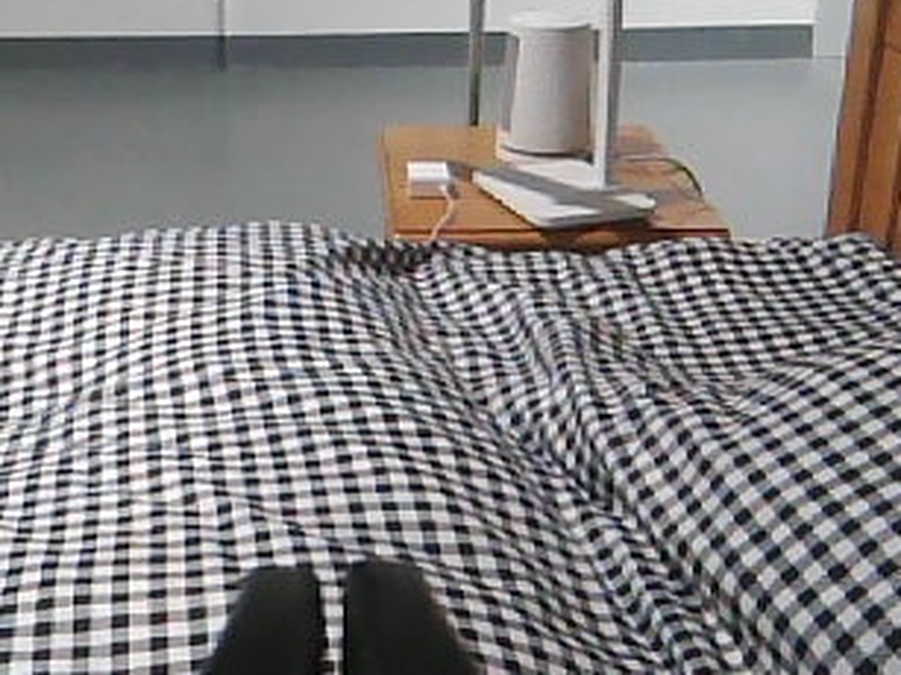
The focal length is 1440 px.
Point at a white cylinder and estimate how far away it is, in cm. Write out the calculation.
Position in the image: (550, 83)
Edge pixels: (545, 157), (552, 16)
Size in the image = sqrt((552 - 545)**2 + (157 - 16)**2) = 141 px
Physical size ~ 18.5 cm
Depth = focal length * physical size / size in the image = 1440 * 18.5 / 141 = 188.9 cm
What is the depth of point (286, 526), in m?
0.892
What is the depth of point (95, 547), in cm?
87.9
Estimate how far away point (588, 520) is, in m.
1.003
